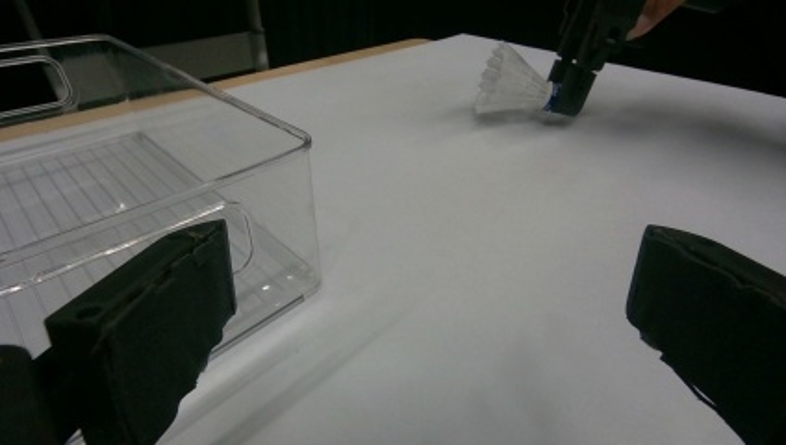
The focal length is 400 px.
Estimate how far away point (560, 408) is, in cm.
15.4
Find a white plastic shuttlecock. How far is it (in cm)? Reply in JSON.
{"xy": [514, 88], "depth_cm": 35.2}
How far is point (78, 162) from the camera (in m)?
0.29
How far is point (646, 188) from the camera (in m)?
0.29
